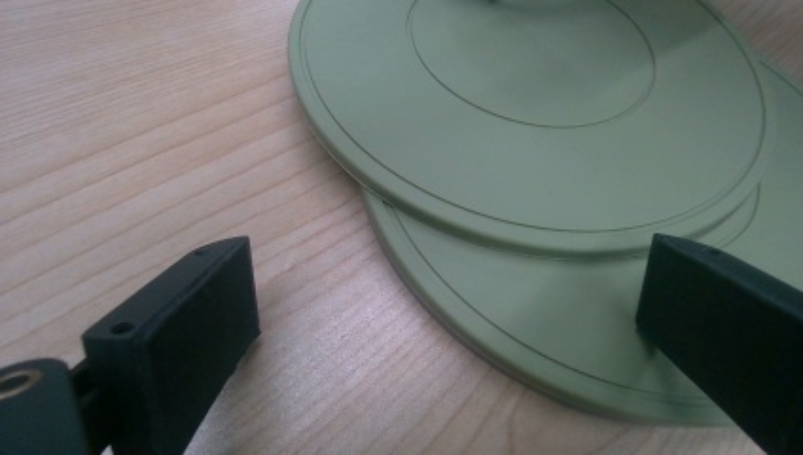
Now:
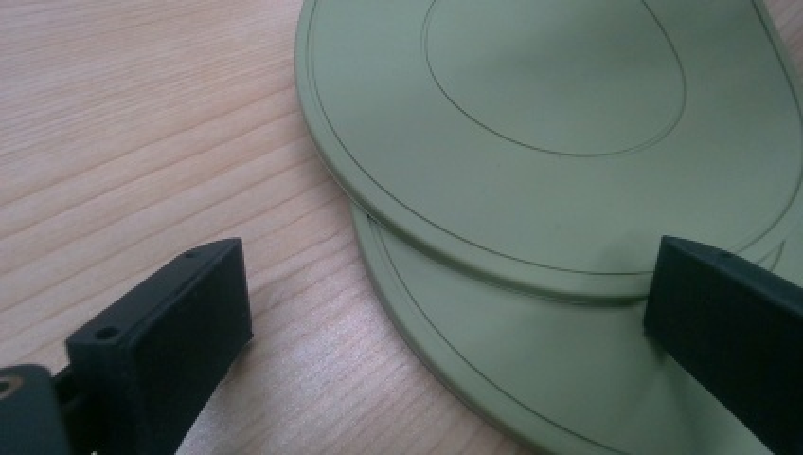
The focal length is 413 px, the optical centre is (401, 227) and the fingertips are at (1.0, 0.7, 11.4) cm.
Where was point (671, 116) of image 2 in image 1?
[644, 86]
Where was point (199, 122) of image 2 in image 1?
[209, 104]
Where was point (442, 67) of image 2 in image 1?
[428, 52]
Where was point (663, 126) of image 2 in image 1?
[638, 95]
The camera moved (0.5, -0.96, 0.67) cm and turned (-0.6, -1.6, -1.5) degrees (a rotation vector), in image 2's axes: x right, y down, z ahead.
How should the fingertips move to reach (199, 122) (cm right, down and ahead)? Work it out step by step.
Same point in image 1: (209, 104)
Lens distortion: small
Without the rotation = (209, 104) rotated by (0.6, 1.6, 1.5) degrees = (226, 96)
Parallax in x = 226 - 199 = 27 px
Pixels from centre = 226 - 401 = -175 px
Depth = (focal length × move right - pixels from centre × move ahead) / parallax = (413 × 0.5 - (-175) × 0.67) / 27 = (206.5 - (-117.25)) / 27 = 323.75 / 27 = 12.0 cm
Right of the camera = (x - centre x) × depth / focal length = (199 - 401) × 12.0 / 413 = -5.9 cm
Down from the camera = (y - centre y) × depth / focal length = (122 - 227) × 12.0 / 413 = -3.1 cm
From the fingertips = (right, down, depth) - fingertips = (-5.9, -3.1, 12.0) - (1.0, 0.7, 11.4) = (-6.9, -3.8, 0.6) cm
Would the fingertips close on that exact spot? no
